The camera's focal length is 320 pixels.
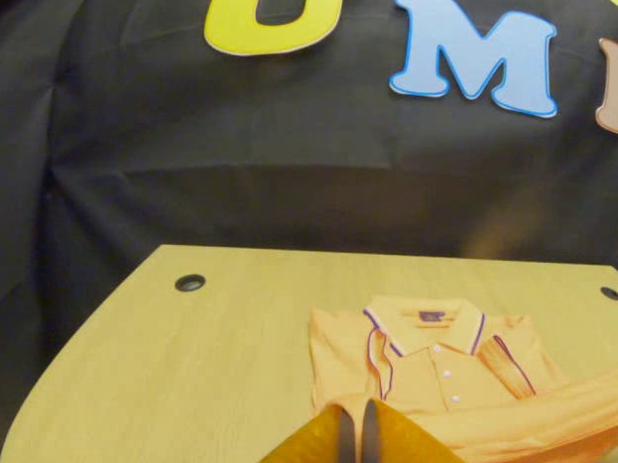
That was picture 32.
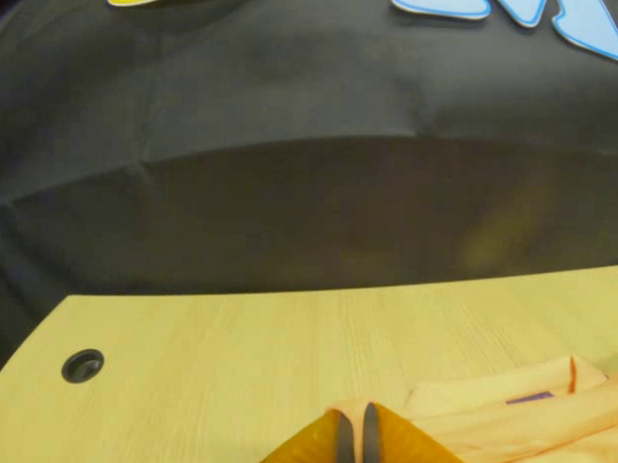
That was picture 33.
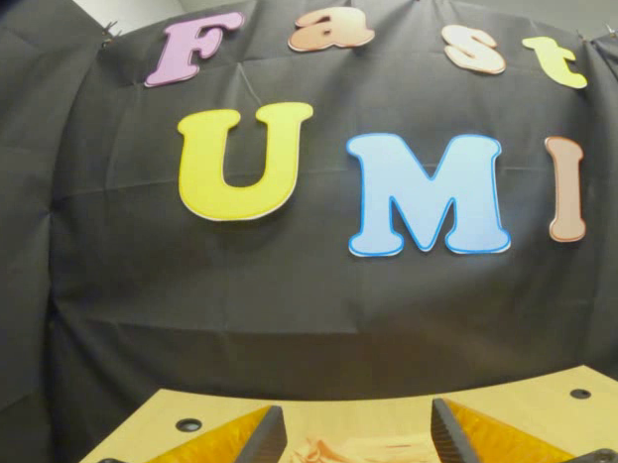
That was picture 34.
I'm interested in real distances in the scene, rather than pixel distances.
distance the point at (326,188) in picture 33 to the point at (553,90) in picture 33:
31 centimetres.
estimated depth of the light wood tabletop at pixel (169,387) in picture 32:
30 centimetres.
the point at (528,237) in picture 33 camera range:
33 centimetres.
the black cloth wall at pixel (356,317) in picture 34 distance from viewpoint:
66 centimetres.
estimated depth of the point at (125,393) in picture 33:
21 centimetres.
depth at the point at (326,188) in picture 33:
33 centimetres.
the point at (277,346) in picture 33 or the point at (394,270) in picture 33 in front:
The point at (277,346) in picture 33.
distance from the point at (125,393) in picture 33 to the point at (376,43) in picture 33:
45 centimetres.
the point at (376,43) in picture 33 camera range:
28 centimetres.
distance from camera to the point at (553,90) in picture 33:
26 centimetres.
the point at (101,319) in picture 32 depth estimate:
42 centimetres.
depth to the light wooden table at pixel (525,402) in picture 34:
47 centimetres.
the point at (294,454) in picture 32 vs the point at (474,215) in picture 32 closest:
The point at (294,454) in picture 32.
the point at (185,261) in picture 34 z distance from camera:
73 centimetres.
